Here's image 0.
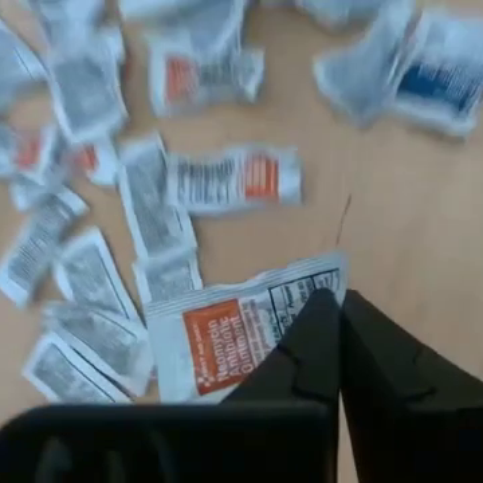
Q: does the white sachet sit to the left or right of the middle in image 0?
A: Left.
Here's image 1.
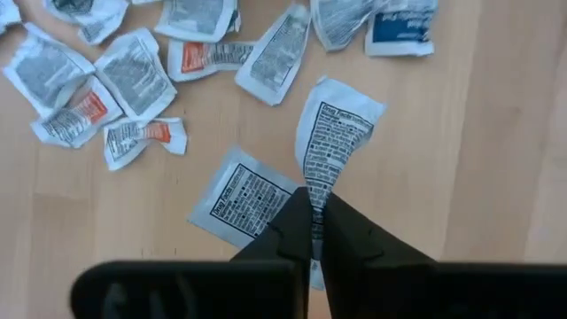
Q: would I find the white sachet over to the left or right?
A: Left.
